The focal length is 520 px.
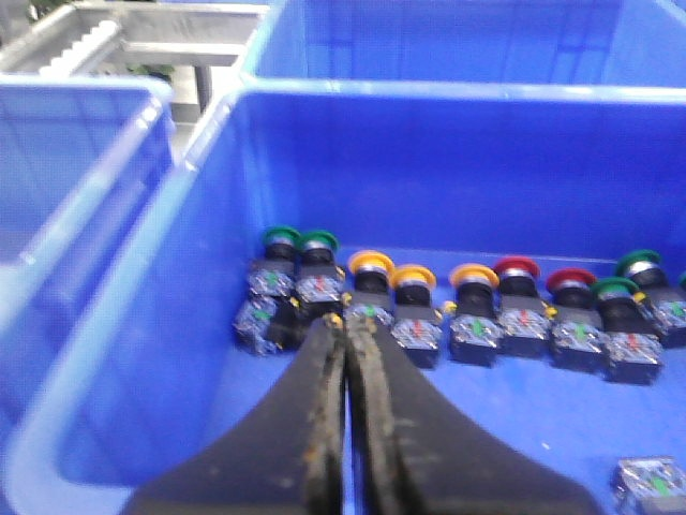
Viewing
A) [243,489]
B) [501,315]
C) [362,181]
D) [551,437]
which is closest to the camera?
[243,489]

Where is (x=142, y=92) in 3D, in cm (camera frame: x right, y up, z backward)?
(-15.5, 10.8, -40.6)

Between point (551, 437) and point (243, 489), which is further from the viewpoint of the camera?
point (551, 437)

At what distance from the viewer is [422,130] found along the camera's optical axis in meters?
0.411

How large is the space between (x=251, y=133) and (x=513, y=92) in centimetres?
20.4

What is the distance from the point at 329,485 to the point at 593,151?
0.411 metres

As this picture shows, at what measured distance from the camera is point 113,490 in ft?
0.561

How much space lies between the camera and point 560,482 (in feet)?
0.189

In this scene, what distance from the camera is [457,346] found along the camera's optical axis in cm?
39.0

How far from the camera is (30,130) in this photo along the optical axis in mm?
433

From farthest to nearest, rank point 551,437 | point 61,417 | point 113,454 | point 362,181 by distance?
point 362,181
point 551,437
point 113,454
point 61,417

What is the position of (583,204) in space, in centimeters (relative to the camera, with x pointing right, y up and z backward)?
(20.2, 2.5, -44.6)

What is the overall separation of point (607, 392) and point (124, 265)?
1.105 ft

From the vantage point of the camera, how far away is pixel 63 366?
0.677 feet

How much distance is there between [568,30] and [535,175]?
333mm

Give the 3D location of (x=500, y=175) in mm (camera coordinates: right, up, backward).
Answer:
(128, 48, -433)

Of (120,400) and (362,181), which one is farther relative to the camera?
(362,181)

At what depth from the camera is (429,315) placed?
399mm

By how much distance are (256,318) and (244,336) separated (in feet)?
0.052

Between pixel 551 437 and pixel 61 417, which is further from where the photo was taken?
pixel 551 437

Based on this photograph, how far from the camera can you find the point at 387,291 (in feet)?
1.379

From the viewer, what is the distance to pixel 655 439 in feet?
1.163

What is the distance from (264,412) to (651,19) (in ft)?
2.197
